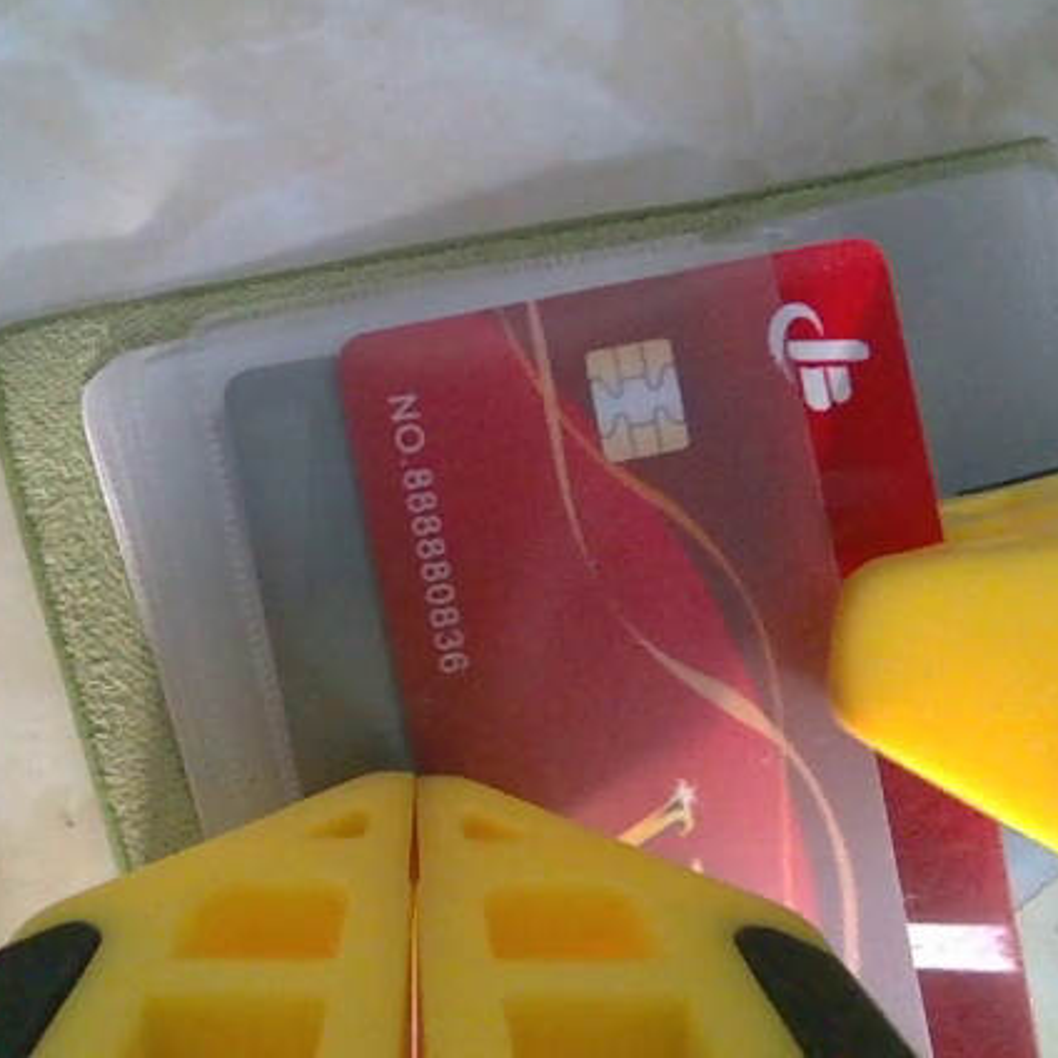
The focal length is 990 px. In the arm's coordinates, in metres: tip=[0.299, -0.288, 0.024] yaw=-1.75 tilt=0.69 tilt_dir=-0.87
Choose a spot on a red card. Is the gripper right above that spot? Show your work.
Red card: pixel (625, 585)
Going straight down, the gripper lands at: (373, 801)
Offset right in the image ≈ 0.015 m
Offset up in the image ≈ 0.023 m
Image right, in the arm's axes = (cos(yaw), sin(yaw)) = (cos(-1.75), sin(-1.75)) = (-0.178, -0.984)
Image up, in the arm's axes = (-sin(yaw), cos(yaw)) = (0.984, -0.178)
Move = offset right · image right + offset up · image up = 0.015 · (-0.178, -0.984) + 0.023 · (0.984, -0.178) = (0.020, -0.019) m
Goal = tip + move = (0.299, -0.288) + (0.020, -0.019) = (0.319, -0.307) m
Distance to move = √(0.020² + (-0.019)²) = 0.028 m
Lined up (within 0.02 m)? 0.028 ≥ 0.02, so no
